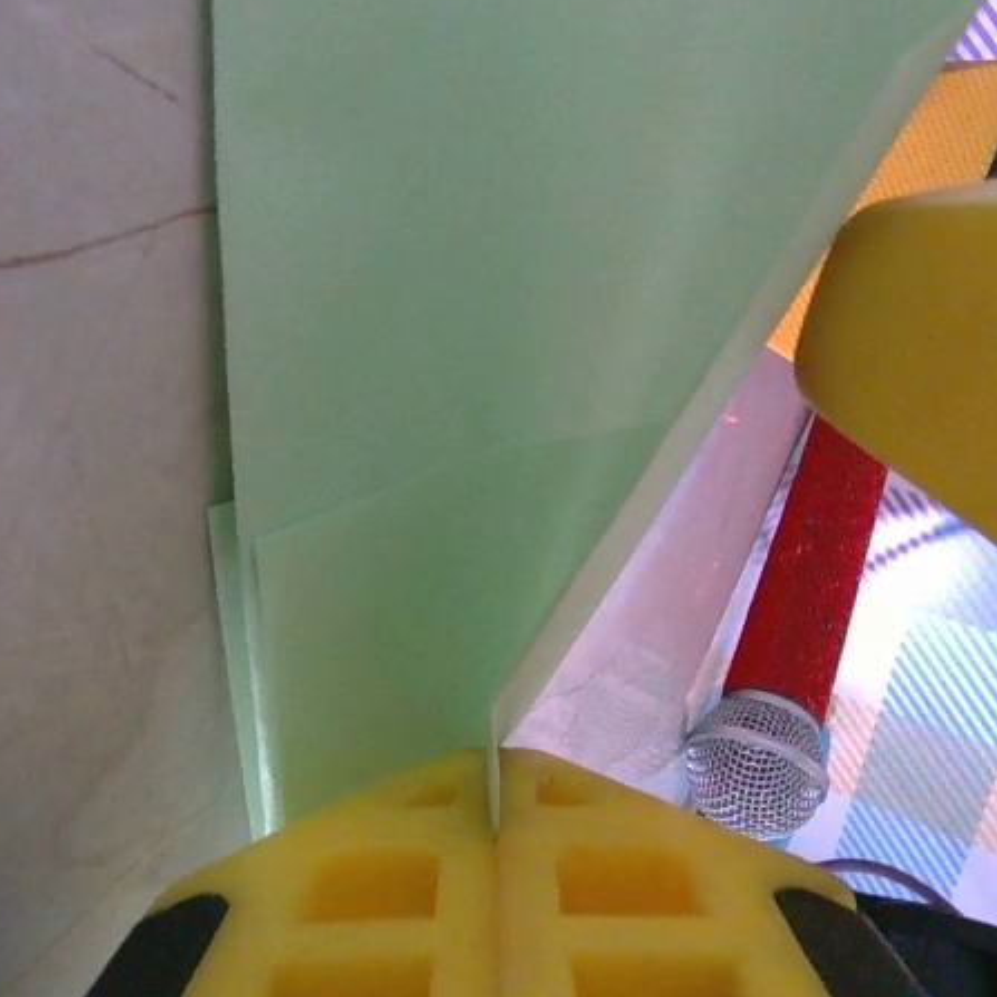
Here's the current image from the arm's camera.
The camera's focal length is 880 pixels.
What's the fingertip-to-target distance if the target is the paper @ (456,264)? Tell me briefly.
Measured at the fingertips, my distance to the paper @ (456,264) is 5.6 cm.

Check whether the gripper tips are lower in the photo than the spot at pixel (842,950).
No.

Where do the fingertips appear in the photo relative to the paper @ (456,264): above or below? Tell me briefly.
In the photo, the fingertips are below the paper @ (456,264).

